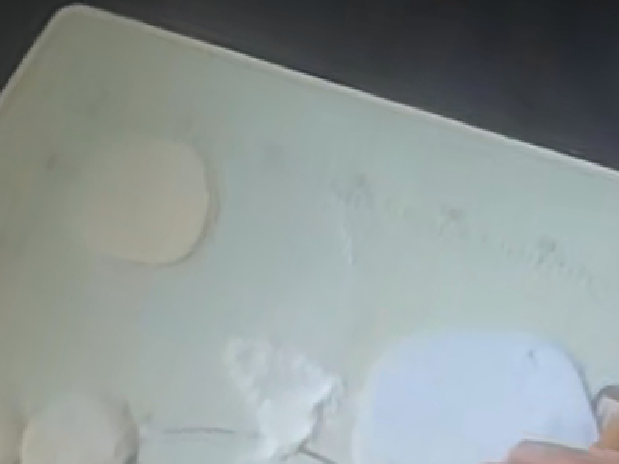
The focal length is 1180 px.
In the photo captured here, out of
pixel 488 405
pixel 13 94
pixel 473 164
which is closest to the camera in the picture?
pixel 488 405

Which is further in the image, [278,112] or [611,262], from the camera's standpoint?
[278,112]

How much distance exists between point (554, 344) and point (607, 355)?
2.4cm

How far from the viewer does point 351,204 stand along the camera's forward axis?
579 mm

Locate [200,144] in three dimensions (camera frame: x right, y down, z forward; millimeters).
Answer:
(-56, -45, 612)

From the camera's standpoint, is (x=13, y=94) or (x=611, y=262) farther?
(x=13, y=94)

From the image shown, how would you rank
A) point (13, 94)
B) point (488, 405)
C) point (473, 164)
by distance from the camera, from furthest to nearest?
1. point (13, 94)
2. point (473, 164)
3. point (488, 405)

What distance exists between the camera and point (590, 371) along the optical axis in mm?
527

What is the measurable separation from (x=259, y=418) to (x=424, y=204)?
5.15 inches

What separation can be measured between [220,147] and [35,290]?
0.377 feet

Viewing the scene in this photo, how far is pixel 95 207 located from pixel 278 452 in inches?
6.29

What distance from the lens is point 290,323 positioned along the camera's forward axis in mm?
554

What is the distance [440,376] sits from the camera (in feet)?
1.746

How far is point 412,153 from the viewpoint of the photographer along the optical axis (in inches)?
23.05

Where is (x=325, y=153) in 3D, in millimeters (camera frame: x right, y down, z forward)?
(8, -39, 593)

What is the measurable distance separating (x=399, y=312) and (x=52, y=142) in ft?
0.684

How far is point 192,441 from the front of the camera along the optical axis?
0.537 m

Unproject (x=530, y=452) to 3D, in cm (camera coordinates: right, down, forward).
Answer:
(9.0, 9.0, 47.6)

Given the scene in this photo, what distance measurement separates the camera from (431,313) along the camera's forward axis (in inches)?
21.50

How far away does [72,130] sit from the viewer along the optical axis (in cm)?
62.7

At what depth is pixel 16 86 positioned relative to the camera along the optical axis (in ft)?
2.108

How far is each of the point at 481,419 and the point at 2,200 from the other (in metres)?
0.265
